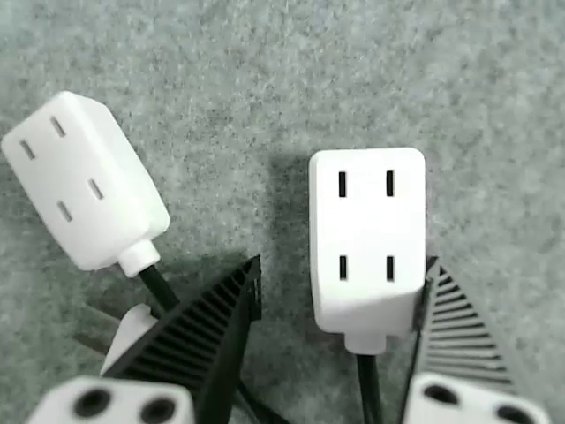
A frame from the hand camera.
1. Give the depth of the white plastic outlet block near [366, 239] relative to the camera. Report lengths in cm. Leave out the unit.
10
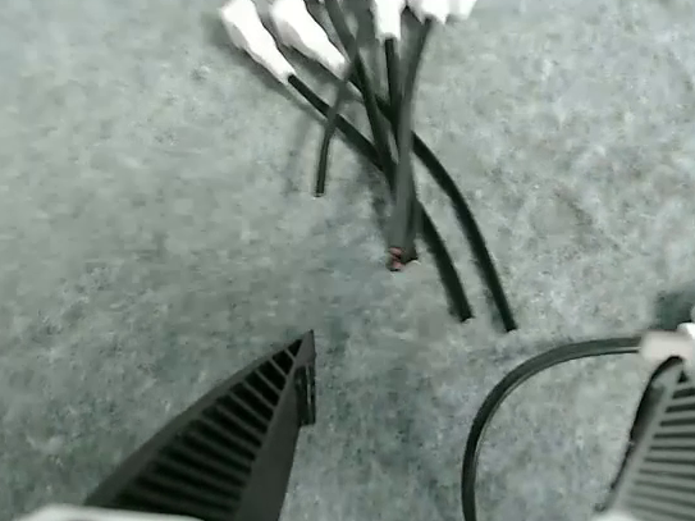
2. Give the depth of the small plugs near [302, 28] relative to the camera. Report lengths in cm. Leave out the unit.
24
